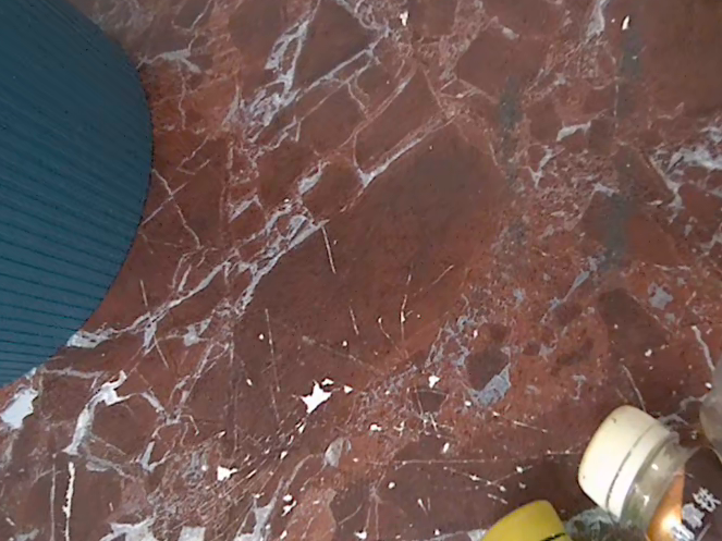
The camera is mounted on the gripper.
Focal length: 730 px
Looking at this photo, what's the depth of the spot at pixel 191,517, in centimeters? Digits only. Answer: 32.6
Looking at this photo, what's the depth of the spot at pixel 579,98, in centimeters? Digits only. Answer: 29.3
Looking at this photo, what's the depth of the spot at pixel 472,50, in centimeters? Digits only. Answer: 32.0
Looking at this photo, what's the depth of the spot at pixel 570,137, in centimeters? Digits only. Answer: 29.1
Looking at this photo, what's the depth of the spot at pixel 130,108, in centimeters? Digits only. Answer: 37.3
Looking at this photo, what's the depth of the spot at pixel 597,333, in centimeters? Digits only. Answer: 27.0
